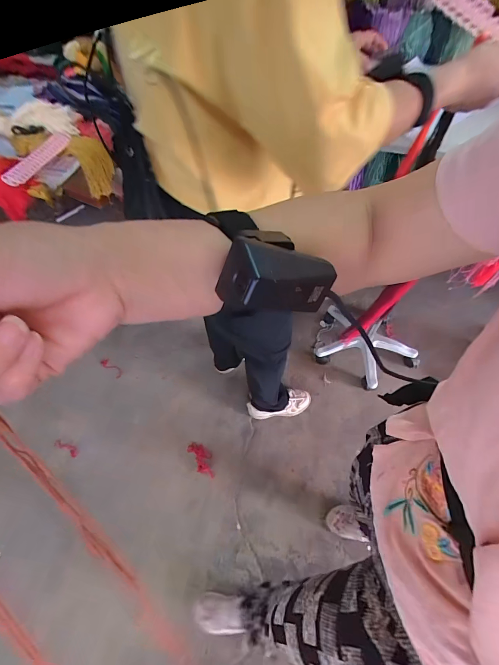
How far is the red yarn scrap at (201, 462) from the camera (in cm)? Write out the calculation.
Edges: (194, 442), (211, 477)
Actual size ≈ 13.9 cm
Size in the image = √((211 − 194)² + (477 − 442)²) = 39 px
Focal length ≈ 310 px
Depth = focal length × actual size ÷ size in the image = 310 × 13.9 ÷ 39 = 110.5 cm
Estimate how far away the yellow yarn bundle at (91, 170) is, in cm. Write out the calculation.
Edges: (75, 136), (109, 198)
Actual size ≈ 26.1 cm
Size in the image = √((109 − 75)² + (198 − 136)²) = 71 px
Depth = focal length × actual size ÷ size in the image = 310 × 26.1 ÷ 71 = 114.0 cm
